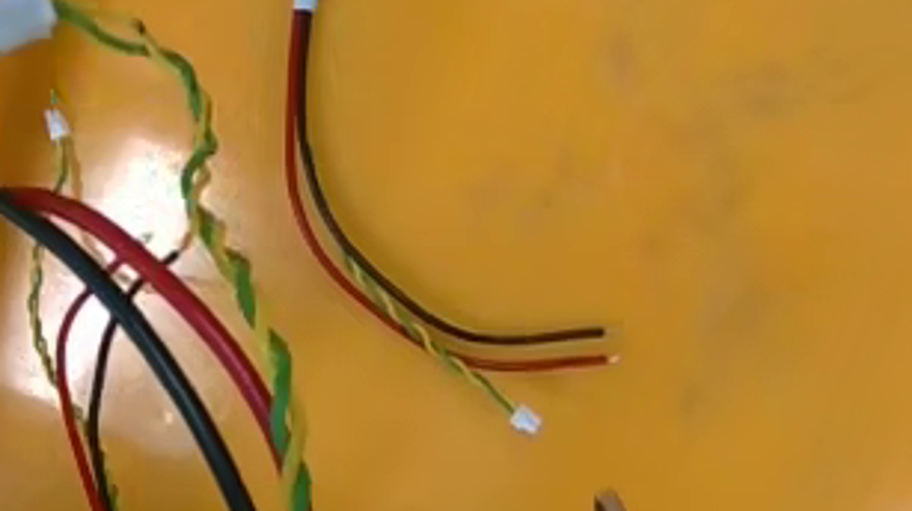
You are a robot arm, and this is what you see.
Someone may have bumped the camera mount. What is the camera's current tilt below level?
70 degrees
